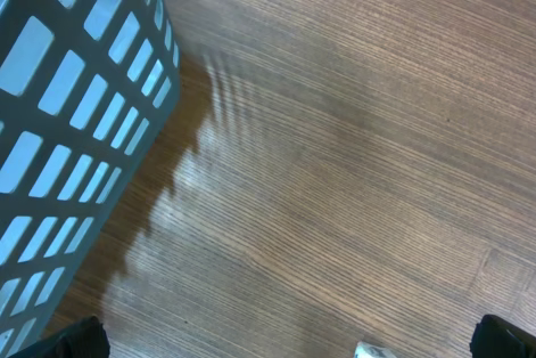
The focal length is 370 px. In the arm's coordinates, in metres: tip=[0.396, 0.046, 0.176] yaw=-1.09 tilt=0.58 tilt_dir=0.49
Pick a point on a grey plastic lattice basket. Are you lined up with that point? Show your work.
Grey plastic lattice basket: at (55, 81)
Going straight down, the gripper lands at: (293, 281)
Error right in the picture ≈ -0.093 m
Error up in the picture ≈ 0.087 m
Picture right, in the arm's axes = (cos(yaw), sin(yaw)) = (cos(-1.09), sin(-1.09)) = (0.462, -0.887)
Picture up, in the arm's axes = (-sin(yaw), cos(yaw)) = (0.887, 0.462)
Move = error right × picture right + error up × picture up = -0.093 × (0.462, -0.887) + 0.087 × (0.887, 0.462) = (0.034, 0.123) m
Goal = tip + move = (0.396, 0.046) + (0.034, 0.123) = (0.430, 0.169) m
Distance to move = √(0.034² + 0.123²) = 0.128 m
Lined up (within 0.02 m)? 0.128 ≥ 0.02, so no
